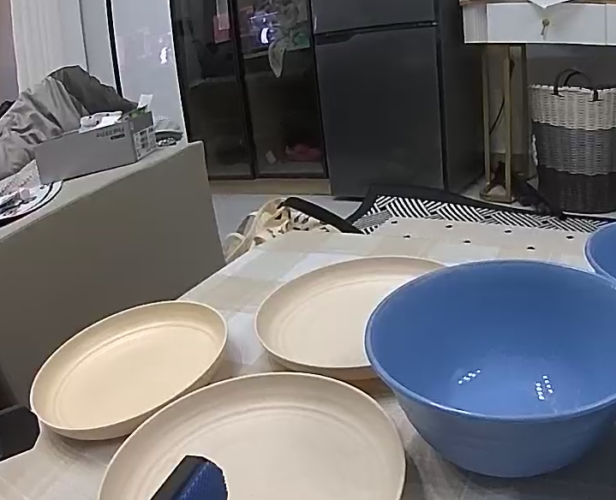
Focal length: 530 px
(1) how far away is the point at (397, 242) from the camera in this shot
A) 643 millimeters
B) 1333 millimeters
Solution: A
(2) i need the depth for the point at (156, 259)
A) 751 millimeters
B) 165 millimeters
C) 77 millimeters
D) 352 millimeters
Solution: A
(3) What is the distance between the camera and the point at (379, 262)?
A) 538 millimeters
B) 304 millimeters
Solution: A
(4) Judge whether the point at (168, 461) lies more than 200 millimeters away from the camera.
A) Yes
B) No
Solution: A
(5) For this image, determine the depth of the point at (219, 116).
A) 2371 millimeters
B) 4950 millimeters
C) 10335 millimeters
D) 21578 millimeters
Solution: A
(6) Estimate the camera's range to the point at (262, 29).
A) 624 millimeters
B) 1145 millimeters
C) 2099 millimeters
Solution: C
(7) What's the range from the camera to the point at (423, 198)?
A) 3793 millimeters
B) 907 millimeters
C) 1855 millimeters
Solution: C
